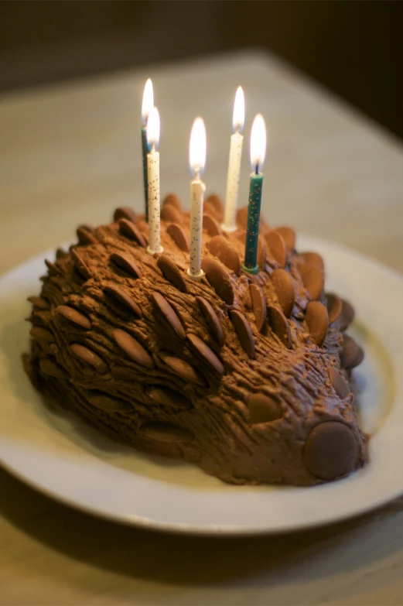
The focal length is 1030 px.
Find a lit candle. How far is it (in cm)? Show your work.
Position in the image: (196, 195)
Edges: (195, 279), (198, 118)
Apparent size = √((198 - 195)² + (279 - 118)²) = 161 px
Physical size ≈ 8.6 cm
Distance from the camera = focal length × physical size / apparent size = 1030 × 8.6 / 161 = 55.0 cm
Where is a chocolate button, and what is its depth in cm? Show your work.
Position in the image: (330, 450)
Edges: (322, 479), (339, 422)
Apparent size = √((339 - 322)² + (479 - 422)²) = 59 px
Physical size ≈ 3.0 cm
Distance from the camera = focal length × physical size / apparent size = 1030 × 3.0 / 59 = 52.4 cm
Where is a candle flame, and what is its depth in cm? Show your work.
Position in the image: (257, 143)
Edges: (257, 172), (259, 114)
Apparent size = √((259 - 257)² + (172 - 114)²) = 58 px
Physical size ≈ 3.1 cm
Distance from the camera = focal length × physical size / apparent size = 1030 × 3.1 / 58 = 55.1 cm
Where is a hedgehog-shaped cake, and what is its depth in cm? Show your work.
Position in the image: (203, 348)
Edges: (42, 279), (356, 415)
Apparent size = √((356 - 42)² + (415 - 279)²) = 342 px
Physical size ≈ 18.3 cm
Distance from the camera = focal length × physical size / apparent size = 1030 × 18.3 / 342 = 55.1 cm
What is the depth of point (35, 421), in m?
0.561
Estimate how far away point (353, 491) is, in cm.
52.2
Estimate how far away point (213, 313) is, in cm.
54.2
